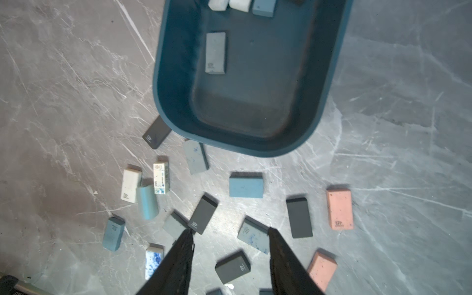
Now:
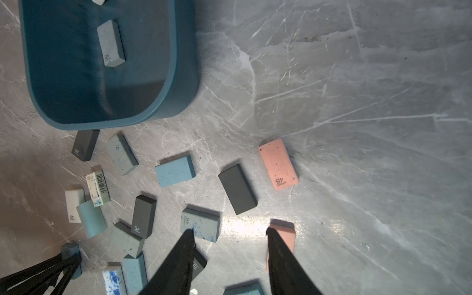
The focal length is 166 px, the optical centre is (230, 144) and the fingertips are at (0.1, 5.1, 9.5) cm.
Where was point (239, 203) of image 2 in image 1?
[299, 230]
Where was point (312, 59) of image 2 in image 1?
[392, 138]
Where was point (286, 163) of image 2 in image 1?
[349, 211]
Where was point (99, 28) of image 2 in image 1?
[209, 35]
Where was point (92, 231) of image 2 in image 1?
[147, 215]
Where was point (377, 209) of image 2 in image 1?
[401, 263]
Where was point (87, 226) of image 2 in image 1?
[143, 209]
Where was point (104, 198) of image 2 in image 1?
[166, 188]
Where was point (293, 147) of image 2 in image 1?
[354, 199]
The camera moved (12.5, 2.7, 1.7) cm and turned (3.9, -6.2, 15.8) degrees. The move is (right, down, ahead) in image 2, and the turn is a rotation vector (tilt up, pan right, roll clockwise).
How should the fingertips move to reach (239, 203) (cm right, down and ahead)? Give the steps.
Match in image 1: (299, 230)
Lens distortion: small
With the camera's turn undone = (299, 230) rotated by (-3.9, 6.2, -15.8) degrees = (349, 223)
Shift in x = 349 - 239 = 110 px
Pixels from centre = 349 - 230 = 119 px
Depth = (focal length * move right - pixels from centre * move ahead) / shift = (166 * 12.5 - 119 * 1.7) / 110 = (2075 - 202.3) / 110 = 1872.7 / 110 = 17.0 cm
Right of the camera ≈ 0.9 cm
Down from the camera ≈ 5.7 cm
Offset = (right, down, depth) - fingertips = (0.9, 5.7, 17.0) - (0.1, 5.1, 9.5) = (0.8, 0.6, 7.5) cm
Between the fingers? no
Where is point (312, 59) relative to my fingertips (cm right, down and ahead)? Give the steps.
Match in image 1: (392, 138)
Lens distortion: small
With the camera's turn undone = (392, 138) rotated by (-3.9, 6.2, -15.8) degrees = (422, 98)
Shift in x = 422 - 312 = 110 px
Pixels from centre = 422 - 230 = 192 px
Depth = (focal length * move right - pixels from centre * move ahead) / shift = (166 * 12.5 - 192 * 1.7) / 110 = (2075 - 326.4) / 110 = 1748.6 / 110 = 15.9 cm
Right of the camera ≈ 7.9 cm
Down from the camera ≈ -7.6 cm
Offset = (right, down, depth) - fingertips = (7.9, -7.6, 15.9) - (0.1, 5.1, 9.5) = (7.8, -12.7, 6.4) cm
Between the fingers? no
